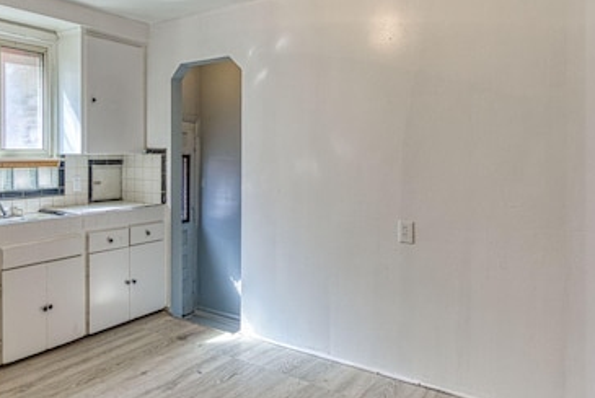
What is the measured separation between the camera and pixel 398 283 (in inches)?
120

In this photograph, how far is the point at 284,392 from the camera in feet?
9.41

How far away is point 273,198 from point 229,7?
4.81 ft

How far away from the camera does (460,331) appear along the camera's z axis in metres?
2.90

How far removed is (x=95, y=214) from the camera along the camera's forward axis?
11.1 feet

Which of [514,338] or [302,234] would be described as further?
[302,234]

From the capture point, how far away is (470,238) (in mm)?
2830

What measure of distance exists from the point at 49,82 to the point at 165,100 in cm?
94

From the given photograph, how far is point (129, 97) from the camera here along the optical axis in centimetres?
385

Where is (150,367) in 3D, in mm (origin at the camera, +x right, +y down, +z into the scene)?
(-927, 1049, 3011)

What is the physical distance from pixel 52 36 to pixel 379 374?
3.34m

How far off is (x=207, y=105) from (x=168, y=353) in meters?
2.85

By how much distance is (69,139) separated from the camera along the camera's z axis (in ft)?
11.5

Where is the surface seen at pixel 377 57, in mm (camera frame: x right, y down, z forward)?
(461, -856, 2993)

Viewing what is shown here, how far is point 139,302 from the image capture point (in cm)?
382

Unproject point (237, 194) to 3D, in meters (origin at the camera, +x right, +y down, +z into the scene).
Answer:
(-0.65, -0.05, 5.07)

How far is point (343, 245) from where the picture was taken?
320 cm

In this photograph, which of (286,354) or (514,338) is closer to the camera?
(514,338)

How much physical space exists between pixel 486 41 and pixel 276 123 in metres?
1.36

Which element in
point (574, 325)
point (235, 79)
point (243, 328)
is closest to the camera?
point (574, 325)

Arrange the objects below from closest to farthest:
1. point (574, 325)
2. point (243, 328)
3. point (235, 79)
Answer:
point (574, 325) < point (243, 328) < point (235, 79)

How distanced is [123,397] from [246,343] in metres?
1.07
